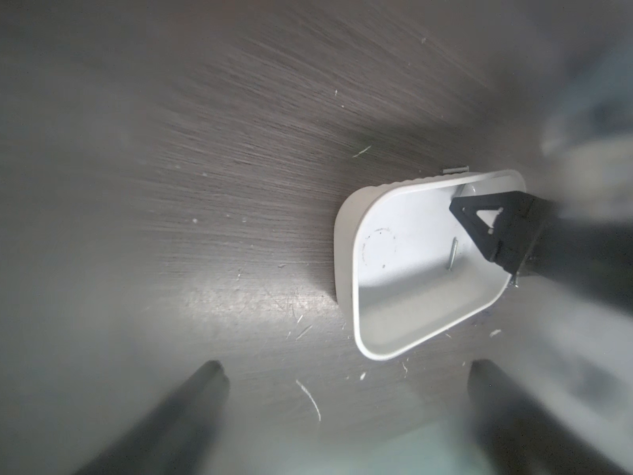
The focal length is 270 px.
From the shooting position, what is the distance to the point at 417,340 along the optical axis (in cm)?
28.2

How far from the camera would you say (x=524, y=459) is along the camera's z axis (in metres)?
0.07

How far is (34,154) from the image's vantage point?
0.17 meters

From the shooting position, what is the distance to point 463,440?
1.719ft

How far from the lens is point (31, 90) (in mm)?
164

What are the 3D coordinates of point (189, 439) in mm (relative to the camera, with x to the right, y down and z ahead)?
(-39, 58, 86)

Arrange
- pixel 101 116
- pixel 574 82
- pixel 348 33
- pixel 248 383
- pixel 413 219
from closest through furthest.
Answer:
pixel 101 116, pixel 348 33, pixel 248 383, pixel 413 219, pixel 574 82

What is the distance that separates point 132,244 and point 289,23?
0.19 meters

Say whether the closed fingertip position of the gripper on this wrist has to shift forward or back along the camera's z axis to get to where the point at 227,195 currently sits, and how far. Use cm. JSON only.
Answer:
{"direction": "forward", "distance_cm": 12.4}

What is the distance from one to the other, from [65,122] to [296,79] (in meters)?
0.15

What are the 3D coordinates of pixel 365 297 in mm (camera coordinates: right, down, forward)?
(59, 66, 308)

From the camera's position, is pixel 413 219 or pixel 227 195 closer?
pixel 227 195

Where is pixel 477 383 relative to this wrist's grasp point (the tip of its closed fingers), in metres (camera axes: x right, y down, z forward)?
(0.046, -0.002, -0.009)

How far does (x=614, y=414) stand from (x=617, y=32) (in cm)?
74.6

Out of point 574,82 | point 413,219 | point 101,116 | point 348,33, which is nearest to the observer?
point 101,116

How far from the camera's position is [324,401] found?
32.9cm

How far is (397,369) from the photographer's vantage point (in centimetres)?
37.0

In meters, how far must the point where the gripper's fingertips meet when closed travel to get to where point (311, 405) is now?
0.27

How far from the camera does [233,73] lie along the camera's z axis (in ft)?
0.65

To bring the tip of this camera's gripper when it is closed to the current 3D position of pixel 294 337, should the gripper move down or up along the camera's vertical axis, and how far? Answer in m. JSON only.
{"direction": "down", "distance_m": 0.049}

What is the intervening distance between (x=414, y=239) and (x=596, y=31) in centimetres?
41.5

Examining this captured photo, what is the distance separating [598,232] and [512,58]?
0.777 feet

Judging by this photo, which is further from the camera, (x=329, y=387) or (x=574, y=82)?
(x=574, y=82)

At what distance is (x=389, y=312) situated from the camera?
307 mm

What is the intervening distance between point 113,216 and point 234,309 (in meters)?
0.11

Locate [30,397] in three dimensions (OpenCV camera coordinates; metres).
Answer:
(-0.200, 0.105, 0.207)

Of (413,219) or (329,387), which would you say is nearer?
(413,219)
